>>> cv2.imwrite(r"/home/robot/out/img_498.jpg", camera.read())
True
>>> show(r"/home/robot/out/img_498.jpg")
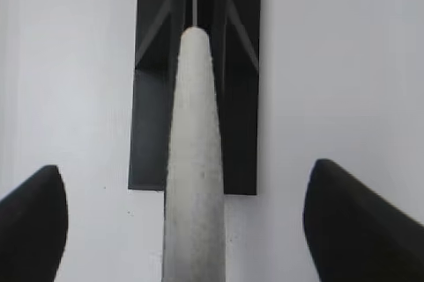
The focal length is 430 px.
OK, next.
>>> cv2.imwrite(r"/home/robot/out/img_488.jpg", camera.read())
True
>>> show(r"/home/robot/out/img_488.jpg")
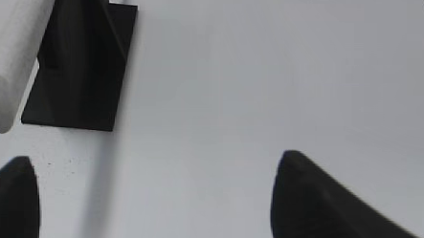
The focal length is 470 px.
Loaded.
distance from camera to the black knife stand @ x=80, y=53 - 15 in
